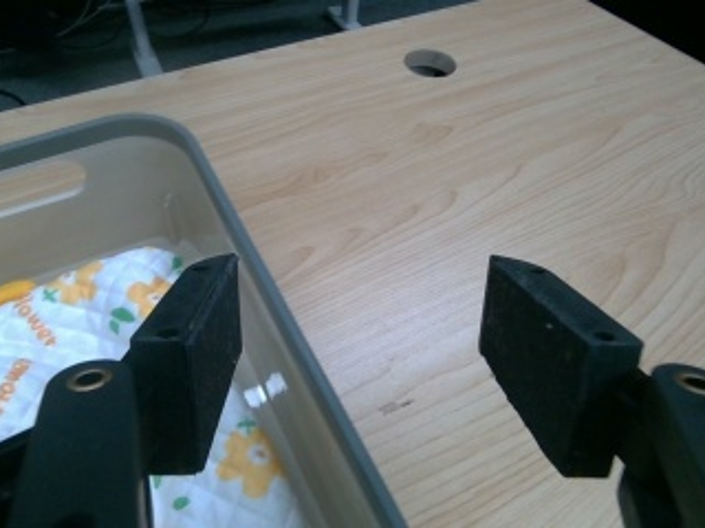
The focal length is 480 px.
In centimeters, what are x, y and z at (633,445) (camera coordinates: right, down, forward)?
(3.9, 2.5, 7.0)

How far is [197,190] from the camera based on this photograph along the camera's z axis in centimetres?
23.6

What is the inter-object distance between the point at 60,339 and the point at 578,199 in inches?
13.57

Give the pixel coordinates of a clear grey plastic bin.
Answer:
(214, 199)

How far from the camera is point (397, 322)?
0.28 m

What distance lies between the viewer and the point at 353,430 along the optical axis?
15.2 centimetres

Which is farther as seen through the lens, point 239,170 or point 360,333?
point 239,170

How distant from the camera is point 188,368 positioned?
0.224 feet

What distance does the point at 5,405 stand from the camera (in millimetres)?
183

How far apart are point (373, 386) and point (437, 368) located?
0.123 ft

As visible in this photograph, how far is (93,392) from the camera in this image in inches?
2.37

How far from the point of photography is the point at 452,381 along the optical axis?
0.861 feet

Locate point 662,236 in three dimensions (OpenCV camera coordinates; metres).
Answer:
(0.212, -0.019, 0.344)

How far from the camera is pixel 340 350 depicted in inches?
10.50

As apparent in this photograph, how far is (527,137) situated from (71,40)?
1.75 m

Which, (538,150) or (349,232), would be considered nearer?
(349,232)

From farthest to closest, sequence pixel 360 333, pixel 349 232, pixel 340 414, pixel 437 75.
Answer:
pixel 437 75 > pixel 349 232 > pixel 360 333 > pixel 340 414

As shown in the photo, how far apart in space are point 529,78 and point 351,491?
42.3cm
